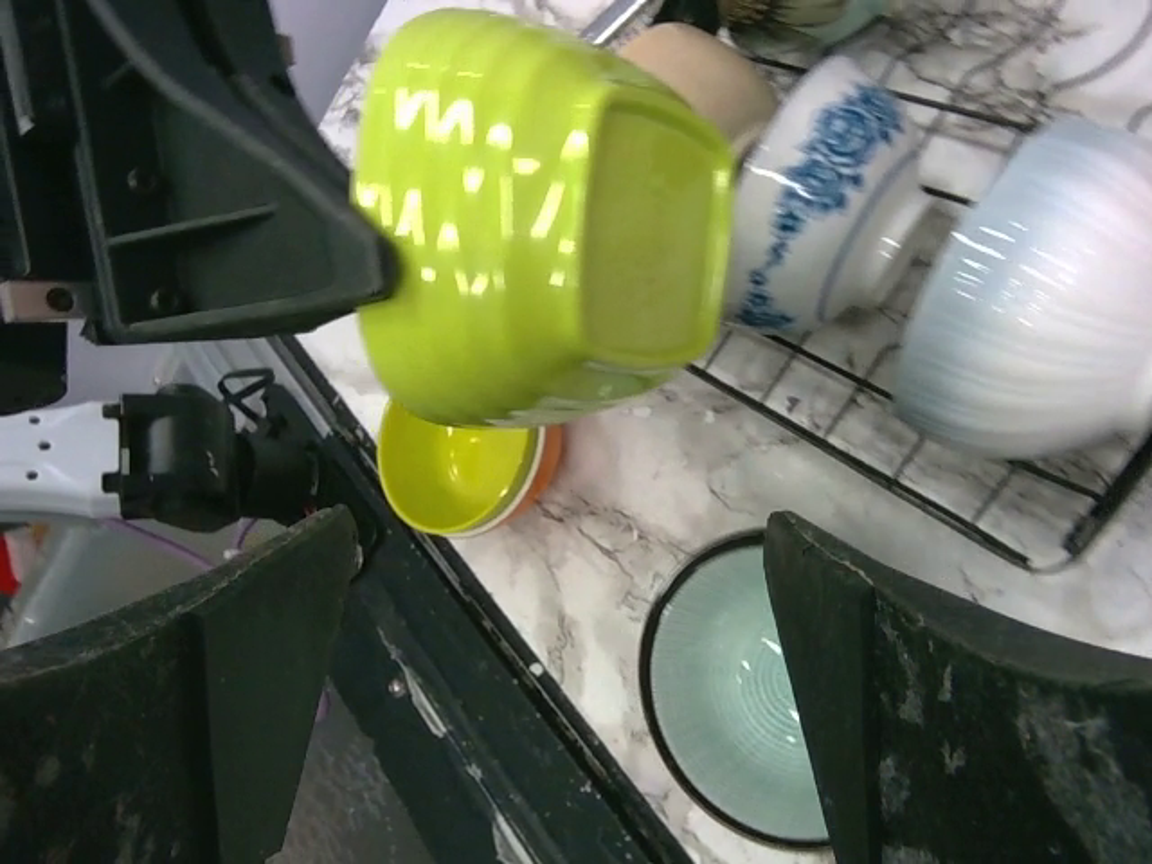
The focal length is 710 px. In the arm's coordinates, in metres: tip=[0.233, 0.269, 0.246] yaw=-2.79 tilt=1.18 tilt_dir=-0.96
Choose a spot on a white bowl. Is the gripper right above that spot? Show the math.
White bowl: at (834, 206)
Where the gripper would land: (826, 569)
Offset right in the image ≈ 0.042 m
Offset up in the image ≈ 0.124 m
Image right, in the arm's axes = (cos(yaw), sin(yaw)) = (cos(-2.79), sin(-2.79)) = (-0.939, -0.344)
Image up, in the arm's axes = (-sin(yaw), cos(yaw)) = (0.344, -0.939)
Move = offset right × image right + offset up × image up = 0.042 × (-0.939, -0.344) + 0.124 × (0.344, -0.939) = (0.003, -0.131) m
Target = tip + move = (0.233, 0.269) + (0.003, -0.131) = (0.236, 0.138) m
Length of the move = √(0.003² + (-0.131)²) = 0.131 m
Lined up (within 0.02 m)? 0.131 ≥ 0.02, so no
